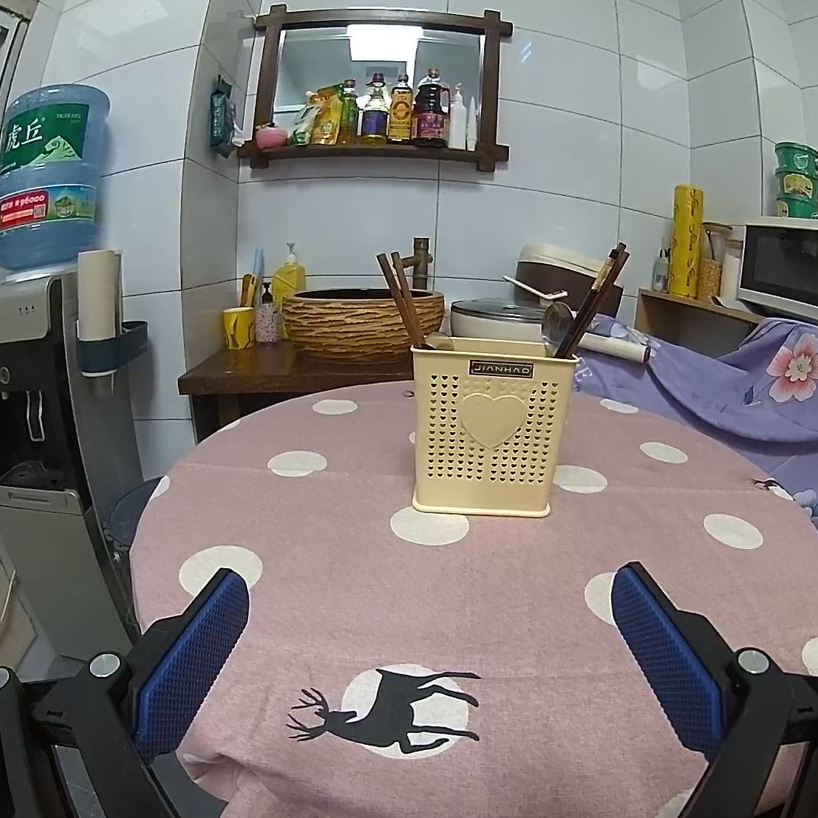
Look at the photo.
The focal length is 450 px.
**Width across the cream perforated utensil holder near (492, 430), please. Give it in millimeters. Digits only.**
131

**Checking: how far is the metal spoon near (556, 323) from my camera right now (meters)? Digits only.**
0.400

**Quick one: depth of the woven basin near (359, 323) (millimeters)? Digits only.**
902

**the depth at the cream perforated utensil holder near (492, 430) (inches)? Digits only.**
15.7

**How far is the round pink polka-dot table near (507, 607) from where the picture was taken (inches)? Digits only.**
12.3

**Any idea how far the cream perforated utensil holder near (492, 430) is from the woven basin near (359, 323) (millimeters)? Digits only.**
589

